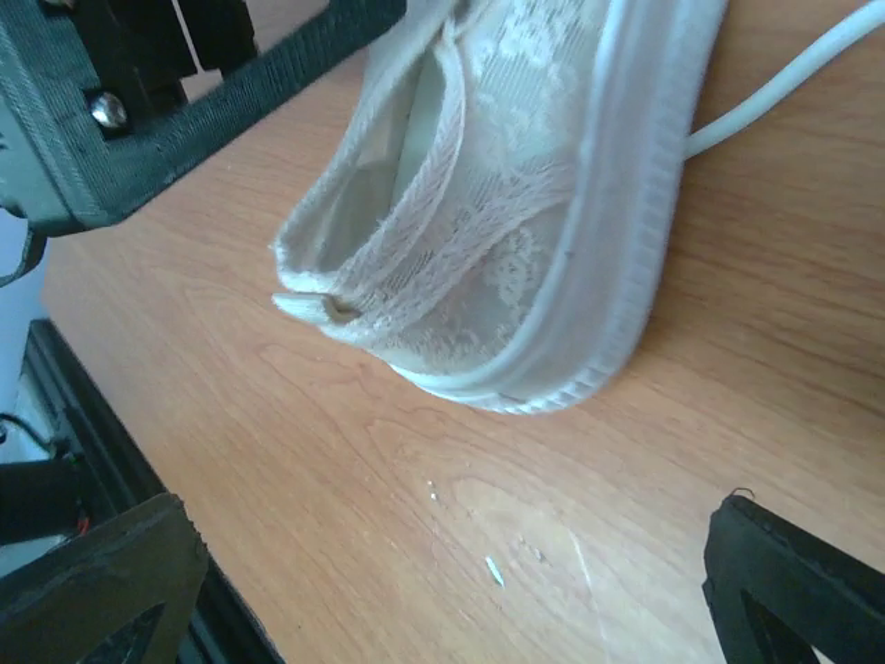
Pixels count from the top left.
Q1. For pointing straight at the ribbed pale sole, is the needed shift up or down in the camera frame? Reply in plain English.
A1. The answer is up.

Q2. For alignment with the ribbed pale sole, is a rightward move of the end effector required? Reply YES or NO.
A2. YES

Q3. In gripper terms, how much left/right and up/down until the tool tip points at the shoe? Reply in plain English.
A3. Just 0.6cm to the right and 3.8cm up.

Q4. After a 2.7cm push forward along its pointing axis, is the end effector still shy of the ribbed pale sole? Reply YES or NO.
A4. YES

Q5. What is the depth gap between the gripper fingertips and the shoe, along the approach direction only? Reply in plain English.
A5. Approx. 4.6cm.

